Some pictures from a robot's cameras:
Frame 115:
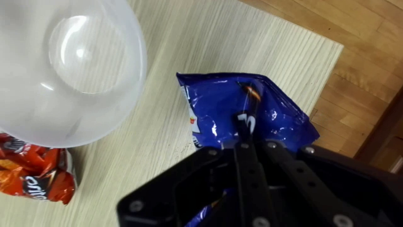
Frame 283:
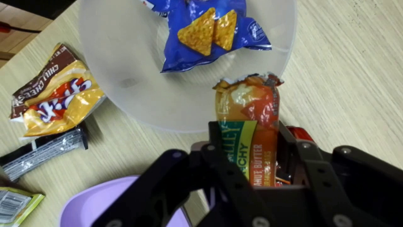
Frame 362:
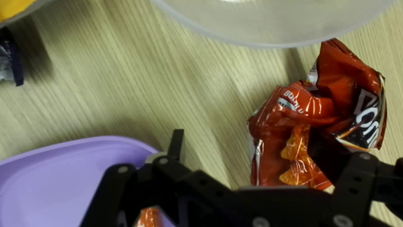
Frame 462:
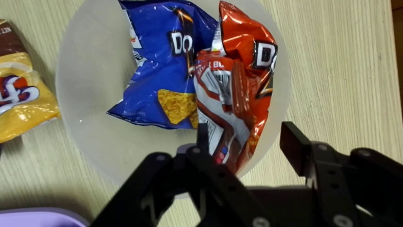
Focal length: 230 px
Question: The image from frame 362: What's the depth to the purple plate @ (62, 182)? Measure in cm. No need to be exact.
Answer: That's 20 centimetres.

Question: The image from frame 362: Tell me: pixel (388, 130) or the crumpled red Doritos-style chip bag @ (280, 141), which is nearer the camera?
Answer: The crumpled red Doritos-style chip bag @ (280, 141) is the nearer one.

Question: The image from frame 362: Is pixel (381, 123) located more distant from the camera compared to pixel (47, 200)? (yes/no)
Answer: No.

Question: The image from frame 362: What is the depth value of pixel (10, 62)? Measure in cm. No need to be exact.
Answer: About 17 centimetres.

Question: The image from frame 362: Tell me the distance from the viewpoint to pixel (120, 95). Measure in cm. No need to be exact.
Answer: It's 20 centimetres away.

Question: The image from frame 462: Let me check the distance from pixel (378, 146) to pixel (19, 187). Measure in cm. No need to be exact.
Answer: Looks like 49 centimetres.

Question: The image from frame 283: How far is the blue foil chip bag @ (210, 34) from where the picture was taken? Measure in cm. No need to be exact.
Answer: Roughly 23 centimetres.

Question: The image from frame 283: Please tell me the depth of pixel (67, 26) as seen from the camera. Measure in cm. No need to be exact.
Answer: Close to 31 centimetres.

